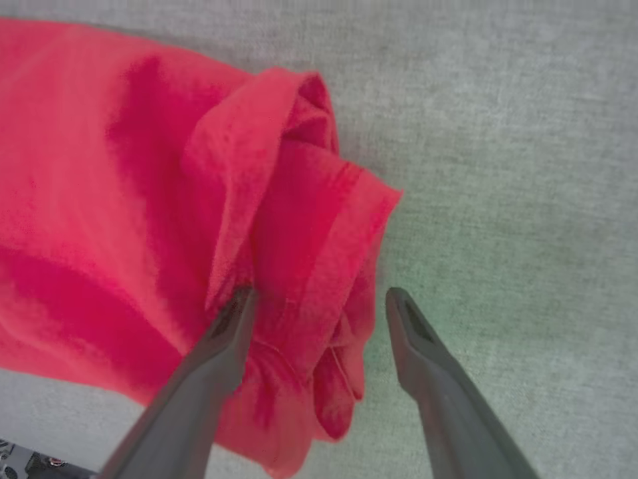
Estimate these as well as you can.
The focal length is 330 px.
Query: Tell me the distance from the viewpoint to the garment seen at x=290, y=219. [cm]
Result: Its depth is about 9.4 centimetres.
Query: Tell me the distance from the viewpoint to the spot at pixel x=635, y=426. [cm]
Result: Its depth is about 11.4 centimetres.
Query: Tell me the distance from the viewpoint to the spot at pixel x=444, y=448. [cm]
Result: Its depth is about 6.4 centimetres.
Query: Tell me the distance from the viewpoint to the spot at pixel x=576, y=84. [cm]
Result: Its depth is about 9.5 centimetres.
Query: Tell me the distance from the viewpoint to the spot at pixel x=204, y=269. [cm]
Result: Its depth is about 10.2 centimetres.
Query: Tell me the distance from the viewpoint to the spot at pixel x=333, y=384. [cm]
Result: Its depth is about 11.0 centimetres.
